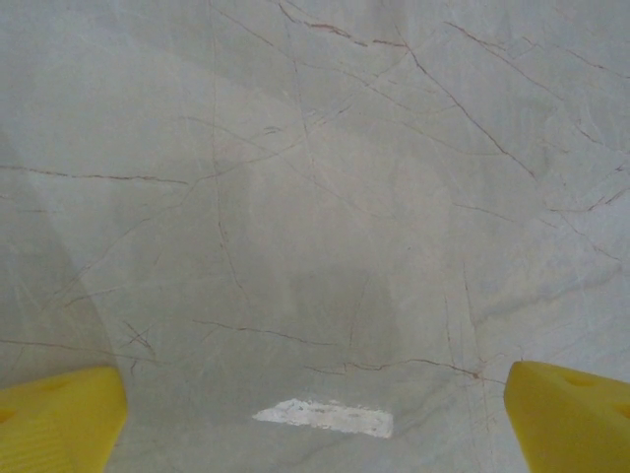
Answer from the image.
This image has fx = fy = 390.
larger camera distance point [163, 366] or point [603, 166]: point [603, 166]
deeper of point [579, 425] and point [293, 236]: point [293, 236]
point [603, 166] / point [163, 366] distance (mm): 154
deeper of point [317, 307] and point [507, 421]: point [507, 421]
range to point [25, 40] (mm): 81
